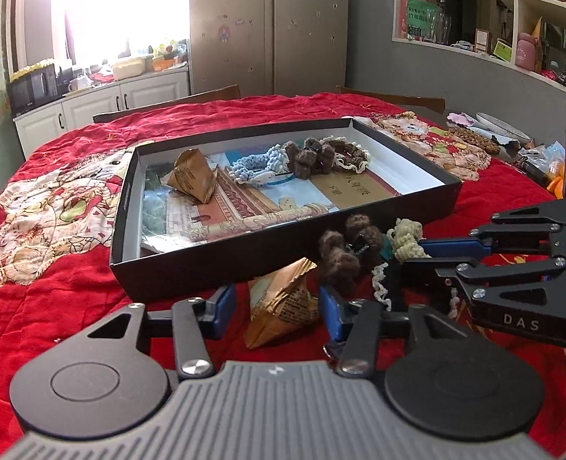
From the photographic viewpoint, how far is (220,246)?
0.164m

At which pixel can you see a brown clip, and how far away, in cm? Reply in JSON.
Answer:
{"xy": [310, 154], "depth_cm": 28.4}

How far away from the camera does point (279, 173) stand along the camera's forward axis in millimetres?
275

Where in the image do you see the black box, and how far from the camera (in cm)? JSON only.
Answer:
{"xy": [207, 268], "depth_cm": 17.0}

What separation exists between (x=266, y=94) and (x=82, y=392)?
155.8 centimetres

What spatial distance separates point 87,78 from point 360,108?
1.837m

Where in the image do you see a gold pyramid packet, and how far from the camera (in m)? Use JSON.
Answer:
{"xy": [281, 305], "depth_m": 0.142}

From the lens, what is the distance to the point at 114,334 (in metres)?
0.077

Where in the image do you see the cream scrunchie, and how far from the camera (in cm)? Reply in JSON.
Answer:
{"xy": [406, 239], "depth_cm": 18.7}

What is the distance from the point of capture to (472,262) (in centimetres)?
13.4

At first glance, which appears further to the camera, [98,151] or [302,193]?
[98,151]

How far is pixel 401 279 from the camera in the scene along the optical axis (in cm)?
17.2

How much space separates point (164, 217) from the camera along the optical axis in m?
0.237

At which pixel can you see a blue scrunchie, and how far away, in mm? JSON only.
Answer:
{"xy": [255, 165], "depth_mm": 306}

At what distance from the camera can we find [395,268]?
0.568 ft

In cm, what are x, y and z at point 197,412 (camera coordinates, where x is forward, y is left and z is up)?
(4.5, 1.7, -3.7)

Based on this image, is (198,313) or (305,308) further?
(305,308)

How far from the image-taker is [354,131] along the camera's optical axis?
1.278 feet

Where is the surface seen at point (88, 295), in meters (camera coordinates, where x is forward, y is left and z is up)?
(0.169, 0.150, -0.052)

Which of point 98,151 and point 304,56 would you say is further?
point 304,56

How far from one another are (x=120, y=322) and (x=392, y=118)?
2.010 ft

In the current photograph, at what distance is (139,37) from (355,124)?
2.091 m
